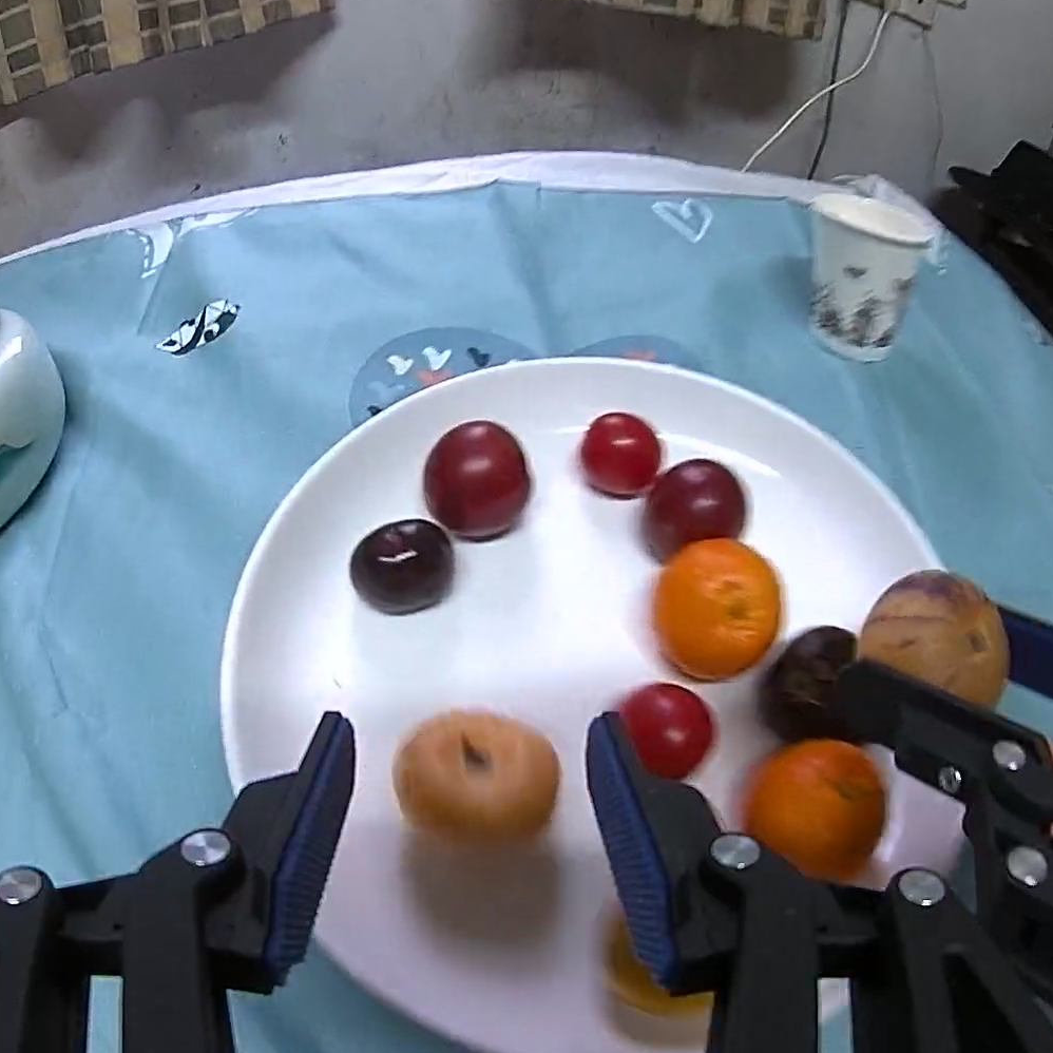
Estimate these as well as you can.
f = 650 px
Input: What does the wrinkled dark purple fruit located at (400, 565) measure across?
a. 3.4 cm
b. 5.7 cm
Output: a
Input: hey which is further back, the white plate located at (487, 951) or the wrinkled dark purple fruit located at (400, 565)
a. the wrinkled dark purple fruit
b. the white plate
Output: a
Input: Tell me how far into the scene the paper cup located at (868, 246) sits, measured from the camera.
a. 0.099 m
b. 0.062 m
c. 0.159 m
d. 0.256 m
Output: d
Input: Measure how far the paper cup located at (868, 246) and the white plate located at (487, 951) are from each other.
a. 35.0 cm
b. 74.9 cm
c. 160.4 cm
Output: a
